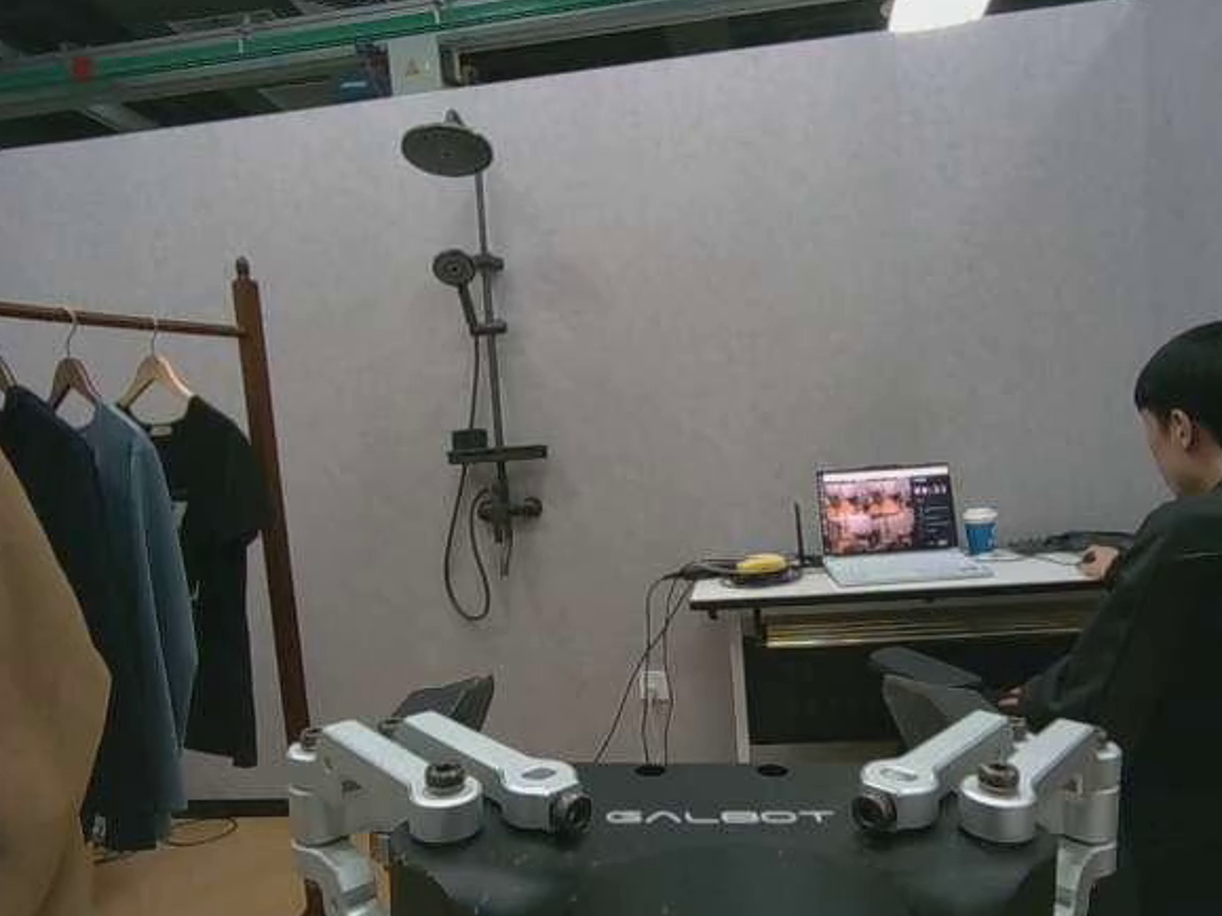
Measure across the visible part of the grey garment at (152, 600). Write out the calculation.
Real span ~ 51.1 cm
Endpoints: (115, 411), (181, 744)
Apparent span = sqrt((181 - 115)**2 + (744 - 411)**2) = 339 px
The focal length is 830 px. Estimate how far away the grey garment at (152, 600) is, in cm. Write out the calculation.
Distance = focal length * real span / apparent span = 830 * 51.1 / 339 = 125.1 cm
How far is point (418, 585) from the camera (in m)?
2.483
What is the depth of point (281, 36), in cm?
398.1
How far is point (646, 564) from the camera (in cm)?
239.1
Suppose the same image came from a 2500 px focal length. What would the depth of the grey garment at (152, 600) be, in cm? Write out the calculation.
Distance = focal length * real span / apparent span = 2500 * 51.1 / 339 = 376.8 cm
